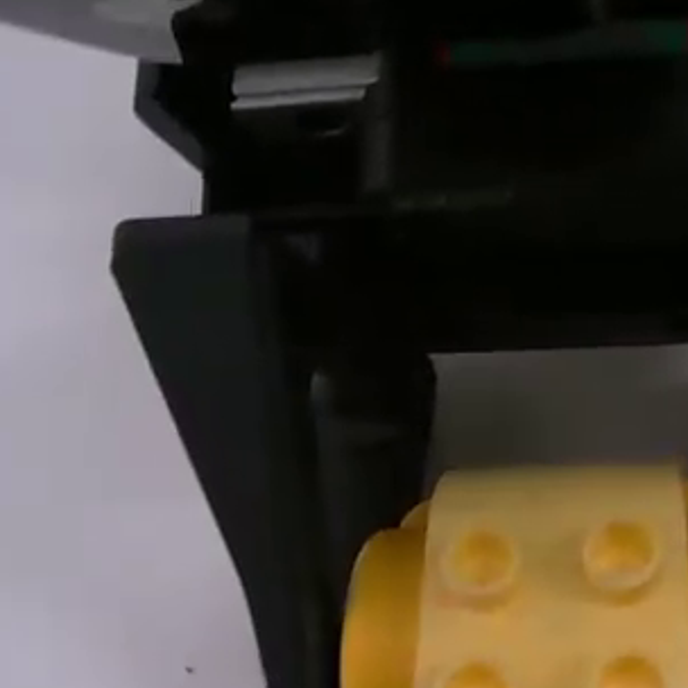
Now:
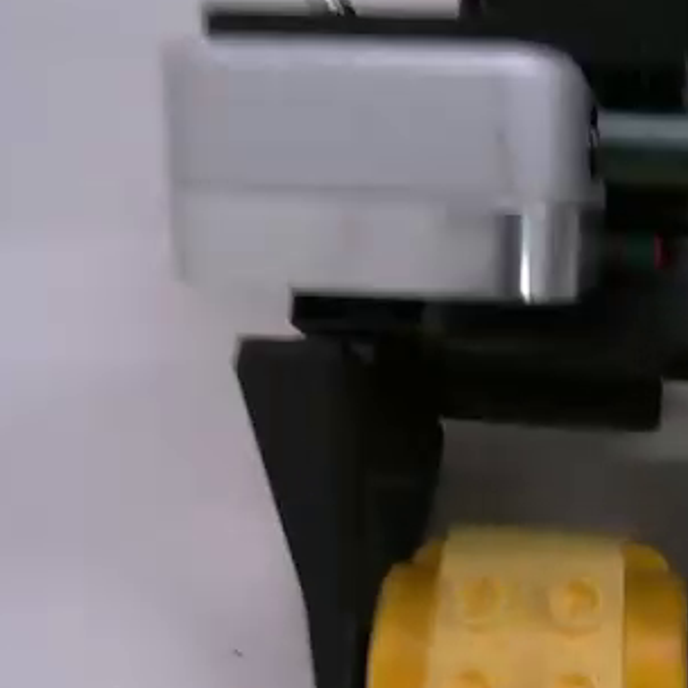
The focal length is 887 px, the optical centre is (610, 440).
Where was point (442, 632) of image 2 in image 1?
[431, 614]
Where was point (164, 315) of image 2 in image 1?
[93, 270]
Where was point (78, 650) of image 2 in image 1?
out of view
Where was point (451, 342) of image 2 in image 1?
[405, 193]
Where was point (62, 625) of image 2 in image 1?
out of view
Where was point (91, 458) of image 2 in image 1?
[5, 443]
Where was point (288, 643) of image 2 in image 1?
[252, 652]
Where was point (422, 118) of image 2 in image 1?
out of view
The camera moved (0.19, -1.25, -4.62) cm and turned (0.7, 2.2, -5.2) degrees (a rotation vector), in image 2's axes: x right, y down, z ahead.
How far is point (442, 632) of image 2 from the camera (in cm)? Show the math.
Match in image 1: (431, 614)
Lens distortion: small
Without the rotation = (431, 614) rotated by (-0.7, -2.2, 5.2) degrees = (379, 608)
Disparity in x = 379 - 442 = -63 px
Pixels from centre = 379 - 610 = -231 px
Depth = (focal length * move right - pixels from centre * move ahead) / disparity = (887 * 0.19 - (-231) * (-4.62)) / (-63) = (168.53 - 1067.22) / (-63) = -898.69 / (-63) = 14.3 cm
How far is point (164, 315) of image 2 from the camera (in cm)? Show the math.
Match in image 1: (93, 270)
Lens distortion: small
Without the rotation = (93, 270) rotated by (-0.7, -2.2, 5.2) degrees = (65, 229)
Disparity in x = 65 - 164 = -99 px
Pixels from centre = 65 - 610 = -545 px
Depth = (focal length * move right - pixels from centre * move ahead) / disparity = (887 * 0.19 - (-545) * (-4.62)) / (-99) = (168.53 - 2517.9) / (-99) = -2349.37 / (-99) = 23.7 cm
